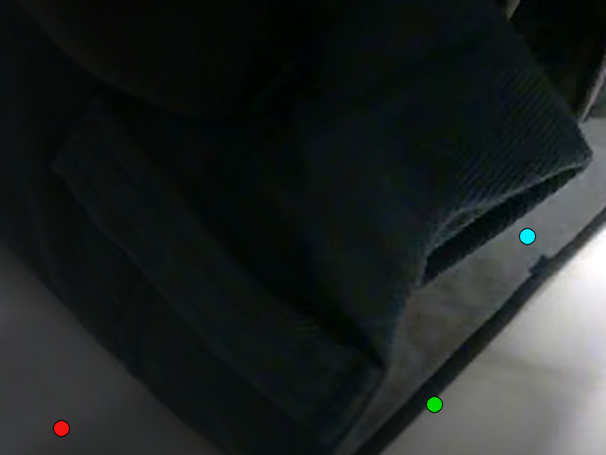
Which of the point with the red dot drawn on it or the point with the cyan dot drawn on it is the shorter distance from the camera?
the point with the red dot drawn on it
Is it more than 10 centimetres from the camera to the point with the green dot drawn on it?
yep
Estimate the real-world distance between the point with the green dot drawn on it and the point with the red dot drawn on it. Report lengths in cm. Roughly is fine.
approximately 7 centimetres
